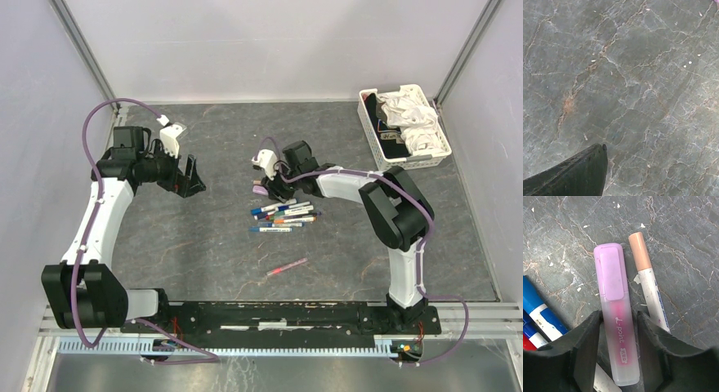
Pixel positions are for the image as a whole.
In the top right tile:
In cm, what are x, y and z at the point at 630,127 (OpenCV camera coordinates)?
(1.1, 3.1, 31.8)

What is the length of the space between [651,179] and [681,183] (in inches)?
1.32

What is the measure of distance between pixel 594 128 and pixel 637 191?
0.080 meters

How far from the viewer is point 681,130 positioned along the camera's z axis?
1.041 feet

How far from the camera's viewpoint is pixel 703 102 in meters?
0.318

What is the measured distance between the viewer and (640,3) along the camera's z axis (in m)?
0.322

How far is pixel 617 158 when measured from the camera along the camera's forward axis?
0.317 metres

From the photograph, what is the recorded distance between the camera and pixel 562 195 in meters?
0.105

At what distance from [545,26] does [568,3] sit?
0.104 ft

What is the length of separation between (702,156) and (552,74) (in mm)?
178

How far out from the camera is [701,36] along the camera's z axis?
1.053 ft

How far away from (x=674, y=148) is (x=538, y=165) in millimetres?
137

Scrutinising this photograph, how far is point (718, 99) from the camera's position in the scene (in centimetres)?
31.8

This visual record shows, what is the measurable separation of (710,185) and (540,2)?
0.855 ft

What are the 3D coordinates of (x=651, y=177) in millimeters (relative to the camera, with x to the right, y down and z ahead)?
(33, 86, 316)

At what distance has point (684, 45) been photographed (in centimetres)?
32.1

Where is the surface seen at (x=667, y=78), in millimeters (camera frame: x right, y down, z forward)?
(51, -21, 320)

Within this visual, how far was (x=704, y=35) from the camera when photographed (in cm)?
32.1
